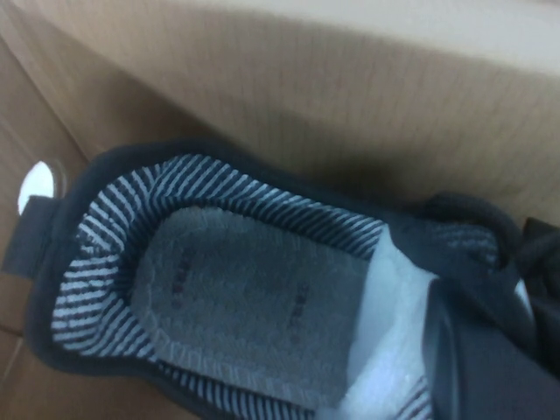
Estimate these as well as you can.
More than 5.4 centimetres between the camera and the spot at pixel (553, 339)? Write 1 for yes and 0 for no.

1

Quick one: depth of the spot at pixel (534, 330)? I need it in centimeters. A rough figure will do. Reply in plain English.

About 9 centimetres.

What's the depth of the spot at pixel (530, 316) in this frame? I need it in centimeters. A rough figure will do. Reply in plain English.

Close to 10 centimetres.

